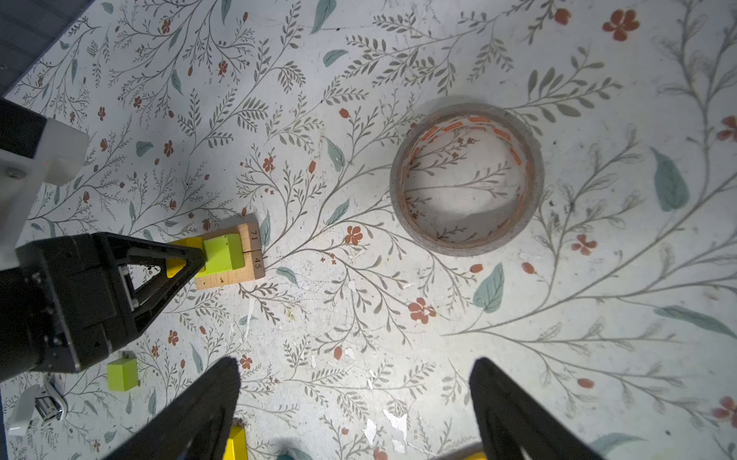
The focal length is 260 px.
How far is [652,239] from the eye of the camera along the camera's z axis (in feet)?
0.488

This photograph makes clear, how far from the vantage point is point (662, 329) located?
0.147 m

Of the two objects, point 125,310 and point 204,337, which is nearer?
point 125,310

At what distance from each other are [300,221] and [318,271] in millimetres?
45

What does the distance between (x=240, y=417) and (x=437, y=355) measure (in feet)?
0.675

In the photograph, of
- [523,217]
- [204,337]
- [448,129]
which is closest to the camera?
[523,217]

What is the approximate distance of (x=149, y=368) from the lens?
1.003ft

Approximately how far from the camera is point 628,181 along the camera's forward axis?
15.2 centimetres

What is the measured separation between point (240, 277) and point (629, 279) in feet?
0.924

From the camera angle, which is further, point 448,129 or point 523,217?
point 448,129

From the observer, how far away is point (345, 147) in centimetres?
21.8

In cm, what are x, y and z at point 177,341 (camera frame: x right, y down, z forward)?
(-19.9, 12.2, 28.9)

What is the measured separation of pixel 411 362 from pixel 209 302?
0.211 metres

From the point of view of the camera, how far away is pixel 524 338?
17.1 cm

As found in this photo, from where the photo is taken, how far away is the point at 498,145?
0.580ft

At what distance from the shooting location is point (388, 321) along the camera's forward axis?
0.668ft

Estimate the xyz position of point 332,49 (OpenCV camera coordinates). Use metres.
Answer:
(-0.019, -0.142, 0.222)
